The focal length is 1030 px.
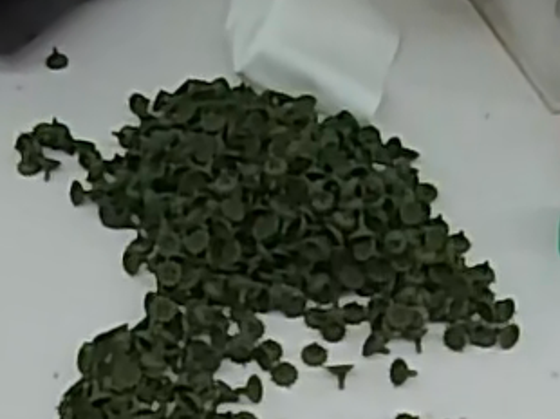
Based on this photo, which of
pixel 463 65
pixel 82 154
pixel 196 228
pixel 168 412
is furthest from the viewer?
pixel 463 65

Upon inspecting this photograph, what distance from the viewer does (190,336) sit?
278 millimetres

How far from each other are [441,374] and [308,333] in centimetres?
3.9

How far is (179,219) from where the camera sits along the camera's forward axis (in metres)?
0.29

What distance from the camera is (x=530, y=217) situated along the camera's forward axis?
31.4 cm

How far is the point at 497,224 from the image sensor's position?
311mm

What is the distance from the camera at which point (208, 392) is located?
0.882 ft

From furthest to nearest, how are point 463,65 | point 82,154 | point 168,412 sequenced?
1. point 463,65
2. point 82,154
3. point 168,412

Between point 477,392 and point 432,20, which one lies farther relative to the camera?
point 432,20

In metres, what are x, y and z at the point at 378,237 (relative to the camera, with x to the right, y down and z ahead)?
(0.028, 0.008, 0.287)

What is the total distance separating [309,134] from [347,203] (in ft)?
0.10

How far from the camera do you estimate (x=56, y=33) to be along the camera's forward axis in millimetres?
354

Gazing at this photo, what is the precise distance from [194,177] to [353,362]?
0.07m

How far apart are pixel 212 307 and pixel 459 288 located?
0.228ft

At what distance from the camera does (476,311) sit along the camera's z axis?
28.7cm

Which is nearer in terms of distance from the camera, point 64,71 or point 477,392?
point 477,392

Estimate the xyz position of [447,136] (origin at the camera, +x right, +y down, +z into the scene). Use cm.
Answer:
(5.4, -2.4, 33.3)

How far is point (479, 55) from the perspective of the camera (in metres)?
0.36

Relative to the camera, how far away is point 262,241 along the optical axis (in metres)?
0.29

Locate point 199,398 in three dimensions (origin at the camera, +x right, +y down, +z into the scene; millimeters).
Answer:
(-21, 49, 267)

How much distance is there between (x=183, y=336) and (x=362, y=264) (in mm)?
54

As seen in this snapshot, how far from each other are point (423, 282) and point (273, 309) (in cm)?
4.3
